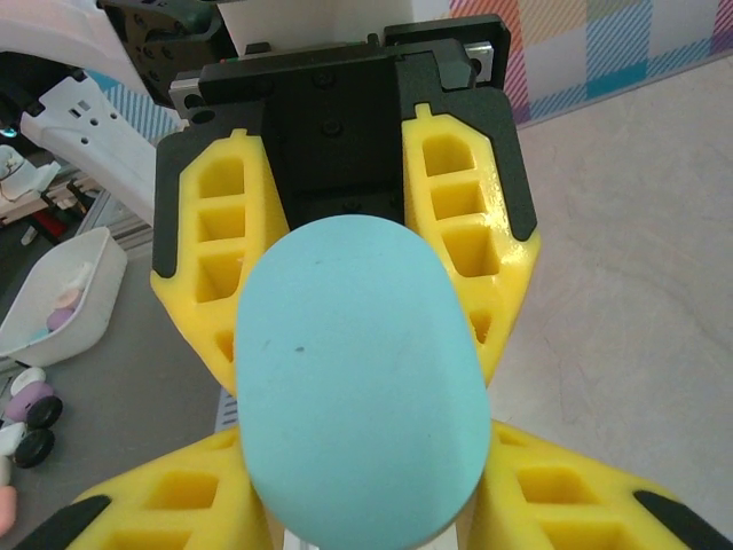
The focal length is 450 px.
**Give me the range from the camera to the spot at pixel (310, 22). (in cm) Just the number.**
12.3

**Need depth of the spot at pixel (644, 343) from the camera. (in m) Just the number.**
0.390

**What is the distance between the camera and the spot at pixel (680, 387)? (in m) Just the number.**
0.358

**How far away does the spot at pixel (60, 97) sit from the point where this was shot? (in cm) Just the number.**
35.7

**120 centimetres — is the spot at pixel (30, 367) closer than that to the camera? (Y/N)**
Y

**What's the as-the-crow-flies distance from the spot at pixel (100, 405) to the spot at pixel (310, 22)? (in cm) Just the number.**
62.5

